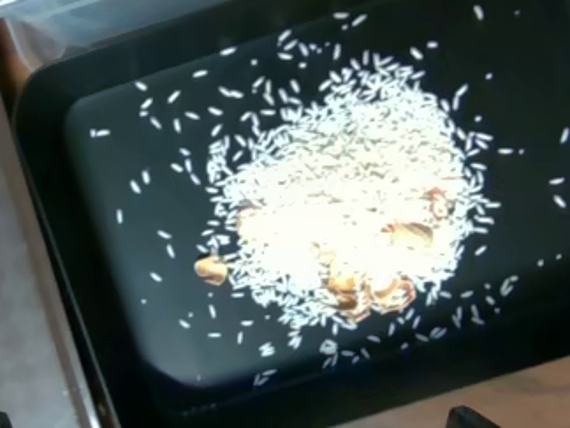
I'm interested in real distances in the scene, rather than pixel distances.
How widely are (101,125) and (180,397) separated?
0.14 meters

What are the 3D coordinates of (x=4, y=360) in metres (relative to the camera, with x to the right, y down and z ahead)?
(-0.144, 0.075, 0.273)

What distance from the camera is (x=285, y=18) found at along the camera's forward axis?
0.907ft

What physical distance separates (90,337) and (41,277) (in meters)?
0.05

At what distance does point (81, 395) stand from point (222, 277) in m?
0.10

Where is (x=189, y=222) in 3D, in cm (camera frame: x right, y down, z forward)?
(-4.8, 0.5, 27.9)

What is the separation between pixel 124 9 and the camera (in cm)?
25.0

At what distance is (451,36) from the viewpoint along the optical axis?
286mm

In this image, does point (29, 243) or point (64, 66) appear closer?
point (64, 66)

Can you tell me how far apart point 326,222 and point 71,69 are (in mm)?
138

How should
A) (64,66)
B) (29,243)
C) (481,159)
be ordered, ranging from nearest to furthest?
1. (64,66)
2. (29,243)
3. (481,159)

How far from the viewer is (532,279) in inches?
11.78

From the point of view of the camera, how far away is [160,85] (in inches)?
10.80

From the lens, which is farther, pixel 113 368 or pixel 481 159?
pixel 481 159

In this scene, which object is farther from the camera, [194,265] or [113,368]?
[194,265]

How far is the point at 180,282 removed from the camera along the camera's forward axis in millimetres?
281

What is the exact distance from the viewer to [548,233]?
0.30 m

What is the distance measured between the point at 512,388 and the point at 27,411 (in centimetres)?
25.3

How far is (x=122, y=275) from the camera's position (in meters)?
0.28

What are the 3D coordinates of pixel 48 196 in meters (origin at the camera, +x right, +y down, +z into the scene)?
(-0.106, -0.008, 0.245)

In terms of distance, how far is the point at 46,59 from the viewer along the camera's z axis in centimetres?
26.4

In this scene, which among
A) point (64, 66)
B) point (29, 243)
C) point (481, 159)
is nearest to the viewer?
point (64, 66)

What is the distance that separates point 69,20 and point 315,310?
0.585 feet
